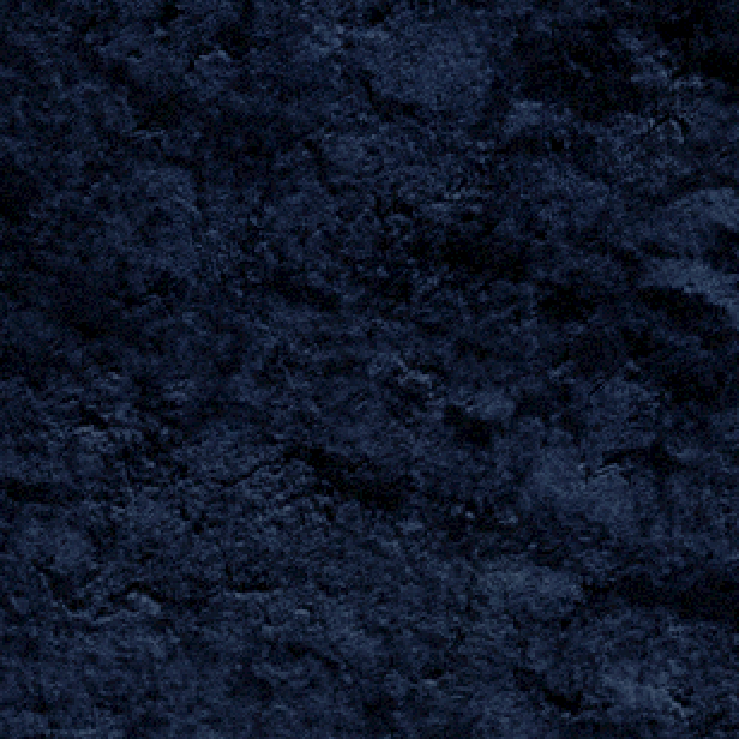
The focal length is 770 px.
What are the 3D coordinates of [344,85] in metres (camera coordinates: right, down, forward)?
(-0.05, -0.50, 1.35)

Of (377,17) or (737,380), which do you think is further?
(737,380)

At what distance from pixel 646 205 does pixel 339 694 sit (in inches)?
42.8

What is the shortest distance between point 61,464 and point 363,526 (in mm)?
581

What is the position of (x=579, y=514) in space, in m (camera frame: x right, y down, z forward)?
(0.39, 0.27, 1.47)

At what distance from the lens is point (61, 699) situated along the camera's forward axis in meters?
1.49

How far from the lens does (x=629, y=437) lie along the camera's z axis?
145 cm

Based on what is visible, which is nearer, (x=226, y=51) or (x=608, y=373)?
(x=226, y=51)

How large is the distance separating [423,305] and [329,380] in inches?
8.6

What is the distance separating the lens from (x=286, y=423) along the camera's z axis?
143 cm

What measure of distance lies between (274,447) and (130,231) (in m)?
0.47

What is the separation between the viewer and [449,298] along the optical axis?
1.41 m

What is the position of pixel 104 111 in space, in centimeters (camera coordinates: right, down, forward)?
(-47, -46, 134)

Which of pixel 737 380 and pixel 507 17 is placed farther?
pixel 737 380

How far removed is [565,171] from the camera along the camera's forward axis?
138 centimetres

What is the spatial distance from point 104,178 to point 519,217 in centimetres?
75

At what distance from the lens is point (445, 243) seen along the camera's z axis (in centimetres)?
139

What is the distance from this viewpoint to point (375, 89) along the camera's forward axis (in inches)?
53.2

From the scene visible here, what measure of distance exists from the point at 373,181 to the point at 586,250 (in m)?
0.41

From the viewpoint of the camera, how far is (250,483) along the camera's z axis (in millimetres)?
1440

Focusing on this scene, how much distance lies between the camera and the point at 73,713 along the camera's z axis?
58.7 inches
